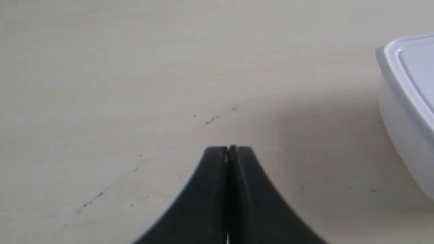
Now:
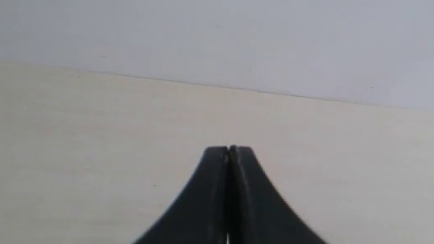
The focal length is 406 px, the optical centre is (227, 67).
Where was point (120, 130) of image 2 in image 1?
[232, 4]
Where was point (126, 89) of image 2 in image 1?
out of view
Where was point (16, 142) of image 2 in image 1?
[136, 29]
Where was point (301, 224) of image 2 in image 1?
on the gripper
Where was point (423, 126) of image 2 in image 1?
out of view
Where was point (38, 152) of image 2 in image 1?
[157, 32]
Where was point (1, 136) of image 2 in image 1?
[121, 27]
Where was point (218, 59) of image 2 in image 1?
out of view
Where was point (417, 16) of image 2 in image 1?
out of view
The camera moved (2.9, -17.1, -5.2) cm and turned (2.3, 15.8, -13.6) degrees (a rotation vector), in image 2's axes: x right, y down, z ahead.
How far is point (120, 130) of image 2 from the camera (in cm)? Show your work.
Match in image 1: (232, 4)
Lens distortion: small
Without the rotation = (232, 4) rotated by (-2.3, -15.8, 13.6) degrees = (132, 8)
Shift in y = 8 - 130 = -122 px
Pixels from centre = 8 - 67 = -59 px
Depth = (focal length · move down - pixels from centre · move ahead) / shift = (406 · (-17.1) - (-59) · (-5.2)) / (-122) = (-6942.6 - 306.8) / (-122) = -7249.4 / (-122) = 59.4 cm
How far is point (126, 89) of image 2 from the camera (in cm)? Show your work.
Match in image 1: out of view, so can't triangulate
Estimated depth ≈ 67.4 cm
